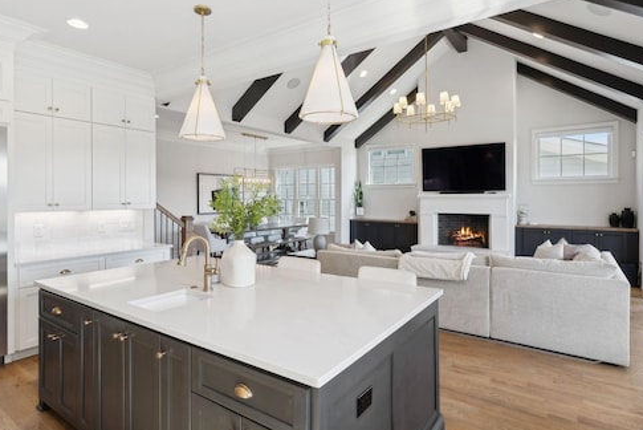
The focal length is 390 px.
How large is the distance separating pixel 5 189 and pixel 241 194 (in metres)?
2.35

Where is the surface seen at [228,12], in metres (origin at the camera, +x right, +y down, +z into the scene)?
(-0.74, -1.62, 3.09)

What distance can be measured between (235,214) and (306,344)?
103 centimetres

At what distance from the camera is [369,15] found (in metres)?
2.93

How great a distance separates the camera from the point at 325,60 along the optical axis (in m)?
1.92

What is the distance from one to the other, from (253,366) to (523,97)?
25.7 feet

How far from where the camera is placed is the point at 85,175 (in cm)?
400

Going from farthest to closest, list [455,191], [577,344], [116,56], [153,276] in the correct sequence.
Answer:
[455,191] → [116,56] → [577,344] → [153,276]

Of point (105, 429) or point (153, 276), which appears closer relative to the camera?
point (105, 429)

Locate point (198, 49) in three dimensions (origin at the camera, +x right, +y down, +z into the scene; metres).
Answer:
(-1.23, -1.64, 3.85)

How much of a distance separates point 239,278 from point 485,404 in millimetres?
1877

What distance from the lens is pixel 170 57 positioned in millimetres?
4037

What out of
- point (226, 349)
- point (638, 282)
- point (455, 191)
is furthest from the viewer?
point (455, 191)

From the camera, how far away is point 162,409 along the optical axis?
1.70 metres

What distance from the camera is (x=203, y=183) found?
9.51 metres

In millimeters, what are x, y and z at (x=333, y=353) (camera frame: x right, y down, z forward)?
(41, 481, 1352)

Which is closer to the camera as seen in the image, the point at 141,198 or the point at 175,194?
the point at 141,198

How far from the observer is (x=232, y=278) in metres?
2.37

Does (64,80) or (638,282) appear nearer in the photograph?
(64,80)

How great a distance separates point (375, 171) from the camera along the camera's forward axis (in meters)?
9.26

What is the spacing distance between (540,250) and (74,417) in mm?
4346

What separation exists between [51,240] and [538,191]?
25.2 feet

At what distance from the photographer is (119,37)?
11.6 ft
